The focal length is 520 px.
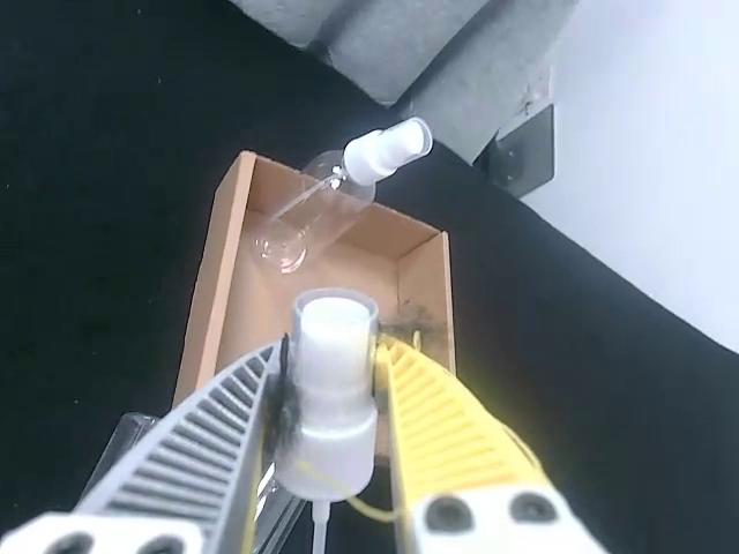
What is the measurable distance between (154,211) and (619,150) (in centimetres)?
115.7

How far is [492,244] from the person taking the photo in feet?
1.603

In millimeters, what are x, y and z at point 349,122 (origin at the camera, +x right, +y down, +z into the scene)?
(-7, -125, 444)

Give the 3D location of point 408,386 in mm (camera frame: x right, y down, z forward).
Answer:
(11, 25, 114)

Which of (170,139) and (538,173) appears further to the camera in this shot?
(538,173)

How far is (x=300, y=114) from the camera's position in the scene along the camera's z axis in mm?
416

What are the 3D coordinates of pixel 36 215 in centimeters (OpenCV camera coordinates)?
(-17.0, -3.0, 28.0)

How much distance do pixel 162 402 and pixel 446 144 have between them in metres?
0.364

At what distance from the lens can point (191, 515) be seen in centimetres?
7.8

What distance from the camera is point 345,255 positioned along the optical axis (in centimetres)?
38.8

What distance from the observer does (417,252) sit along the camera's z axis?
15.77 inches

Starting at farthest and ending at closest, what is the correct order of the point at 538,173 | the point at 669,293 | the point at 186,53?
1. the point at 538,173
2. the point at 669,293
3. the point at 186,53

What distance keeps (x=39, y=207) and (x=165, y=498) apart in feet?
0.841

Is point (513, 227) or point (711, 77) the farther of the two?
point (711, 77)

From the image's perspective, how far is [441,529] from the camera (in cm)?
7.7

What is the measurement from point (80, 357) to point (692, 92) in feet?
4.063

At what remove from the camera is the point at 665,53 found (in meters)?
1.183

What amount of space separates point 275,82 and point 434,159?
0.164 m

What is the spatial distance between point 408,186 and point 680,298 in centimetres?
72.3

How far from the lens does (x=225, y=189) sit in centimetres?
31.4

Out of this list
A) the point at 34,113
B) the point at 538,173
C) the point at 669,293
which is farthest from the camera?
the point at 538,173

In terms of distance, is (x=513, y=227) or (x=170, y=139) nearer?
(x=170, y=139)

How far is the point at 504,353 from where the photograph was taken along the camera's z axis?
43.5 centimetres
